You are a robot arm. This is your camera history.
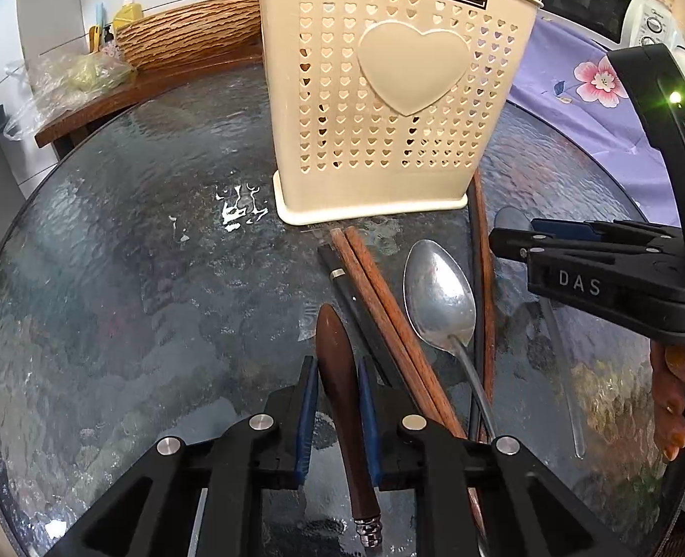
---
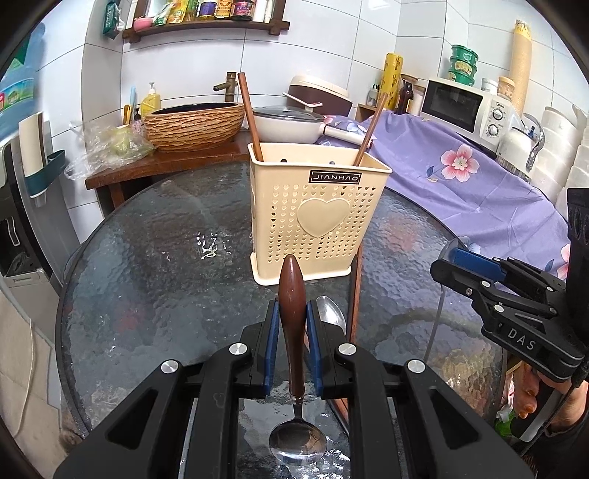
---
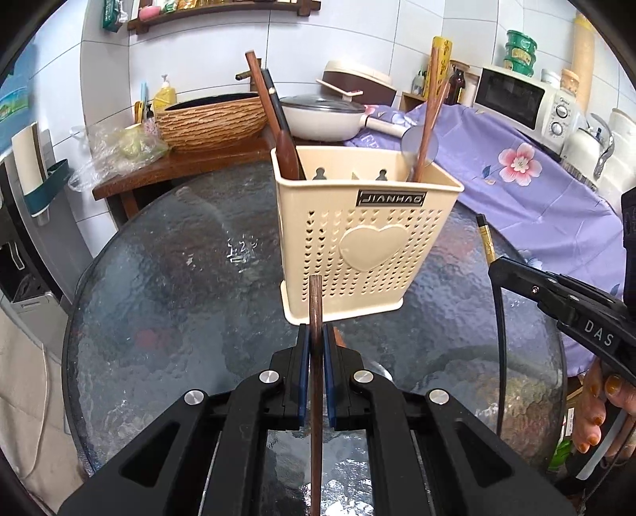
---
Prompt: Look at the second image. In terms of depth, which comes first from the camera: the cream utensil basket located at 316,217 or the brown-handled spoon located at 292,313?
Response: the brown-handled spoon

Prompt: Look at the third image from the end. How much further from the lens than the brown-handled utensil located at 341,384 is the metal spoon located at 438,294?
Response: about 2.9 cm

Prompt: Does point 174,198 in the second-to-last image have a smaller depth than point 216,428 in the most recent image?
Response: no

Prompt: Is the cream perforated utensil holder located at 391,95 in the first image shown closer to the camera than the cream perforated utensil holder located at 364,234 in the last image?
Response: yes

